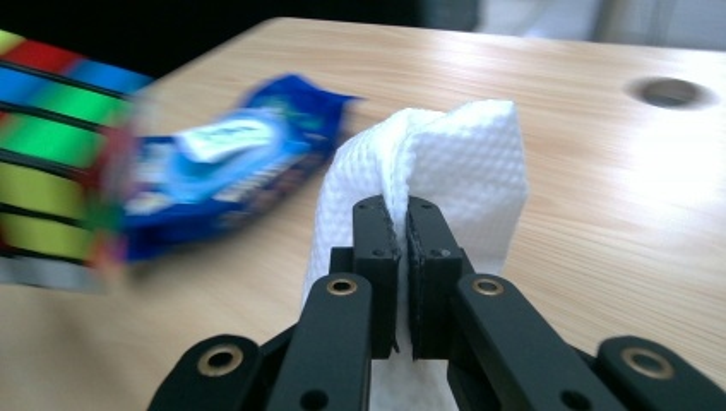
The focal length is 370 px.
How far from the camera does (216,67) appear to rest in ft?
1.672

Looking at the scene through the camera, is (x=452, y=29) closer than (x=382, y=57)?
No

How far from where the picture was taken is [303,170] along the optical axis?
0.927 ft

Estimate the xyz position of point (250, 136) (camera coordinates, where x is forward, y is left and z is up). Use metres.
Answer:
(0.296, 0.088, 0.055)

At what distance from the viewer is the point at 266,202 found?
0.266 m

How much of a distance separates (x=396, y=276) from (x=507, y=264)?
161 millimetres

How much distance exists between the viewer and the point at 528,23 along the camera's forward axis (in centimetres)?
191.8

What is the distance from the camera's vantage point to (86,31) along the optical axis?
779 millimetres

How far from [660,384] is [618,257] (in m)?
0.189

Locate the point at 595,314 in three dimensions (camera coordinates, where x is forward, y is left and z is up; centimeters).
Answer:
(18.7, -11.8, -5.5)

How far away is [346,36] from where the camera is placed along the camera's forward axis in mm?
507

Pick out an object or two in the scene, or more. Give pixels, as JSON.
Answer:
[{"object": "folded white wipe", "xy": [446, 161]}]

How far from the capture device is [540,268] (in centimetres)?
21.1

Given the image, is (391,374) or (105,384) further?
(105,384)

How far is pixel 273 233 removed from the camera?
266 mm

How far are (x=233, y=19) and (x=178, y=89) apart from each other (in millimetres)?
696

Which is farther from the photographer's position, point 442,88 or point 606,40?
point 606,40

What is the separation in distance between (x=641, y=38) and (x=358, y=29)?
4.325ft
